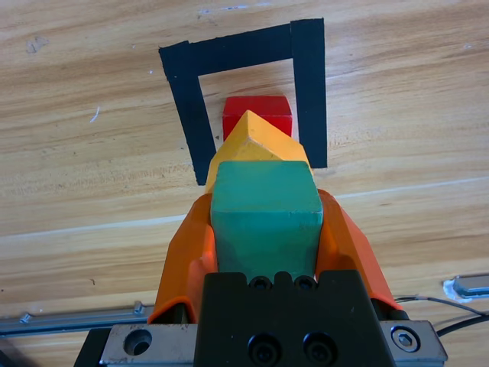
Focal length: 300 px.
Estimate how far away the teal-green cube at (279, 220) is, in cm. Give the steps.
Actual size ≈ 4.0 cm
Endpoints: (211, 220), (322, 220)
Size in pixels = 322 − 211 = 111 px
Distance = focal length × actual size ÷ size in pixels = 300 × 4.0 ÷ 111 = 10.8 cm
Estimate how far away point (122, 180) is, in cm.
24.2
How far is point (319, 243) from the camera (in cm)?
11.5
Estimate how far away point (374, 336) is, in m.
0.06
